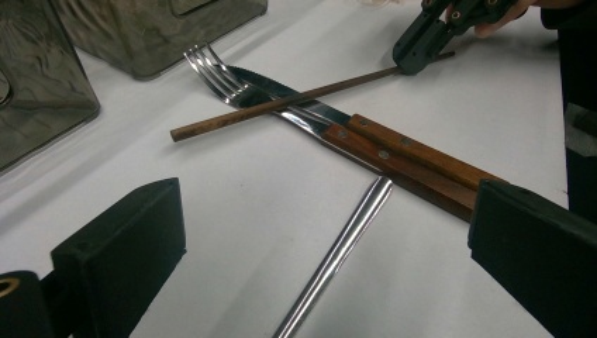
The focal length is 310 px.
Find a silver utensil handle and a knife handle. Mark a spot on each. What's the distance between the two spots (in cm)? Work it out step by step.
Silver utensil handle: pixel (378, 193), depth ≈ 16.5 cm
Knife handle: pixel (430, 185), depth ≈ 16.0 cm
Offset across the image ≈ 2.7 cm
Depth offset = 16.5 − 16.0 = 0.5 cm
Straight-line distance = √(offset across the image² + depth offset²) = √(2.7² + 0.5²) = 2.7 cm
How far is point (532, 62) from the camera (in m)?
0.29
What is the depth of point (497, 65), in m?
0.28
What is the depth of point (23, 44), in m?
0.13
